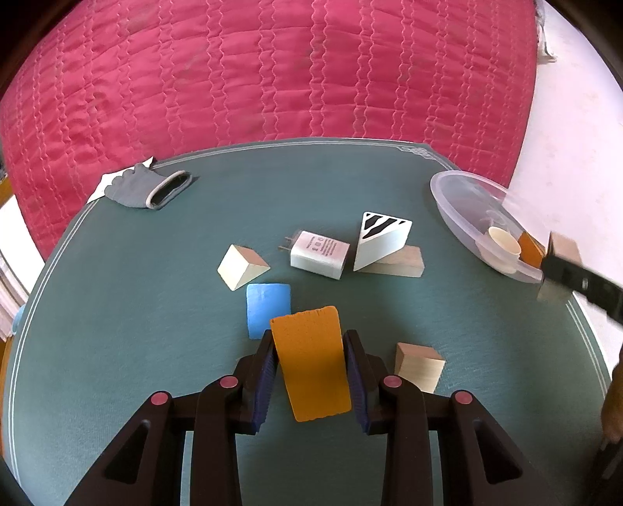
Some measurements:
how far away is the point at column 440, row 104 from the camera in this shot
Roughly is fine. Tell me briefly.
Looks like 43 cm.
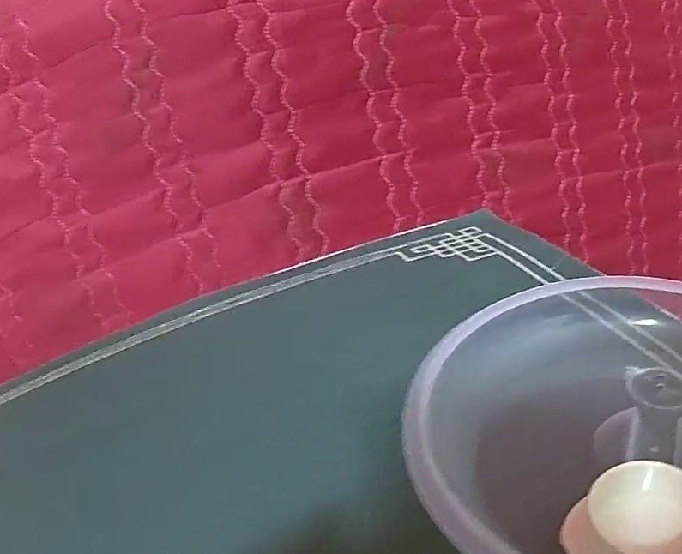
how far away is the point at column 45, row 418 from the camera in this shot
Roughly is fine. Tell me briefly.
Looks like 35 cm.
